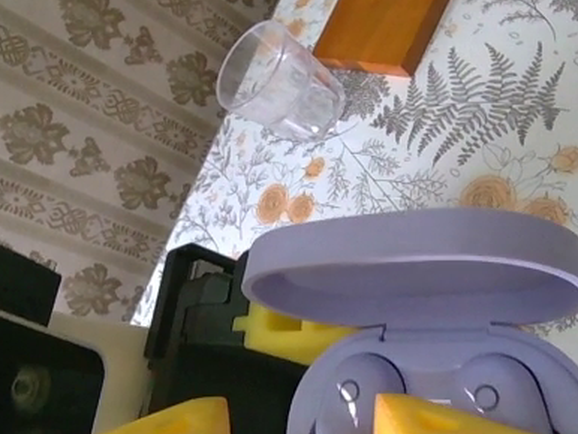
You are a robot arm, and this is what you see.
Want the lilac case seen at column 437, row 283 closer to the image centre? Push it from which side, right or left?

Right.

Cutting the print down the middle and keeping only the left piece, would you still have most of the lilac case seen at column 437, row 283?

No.

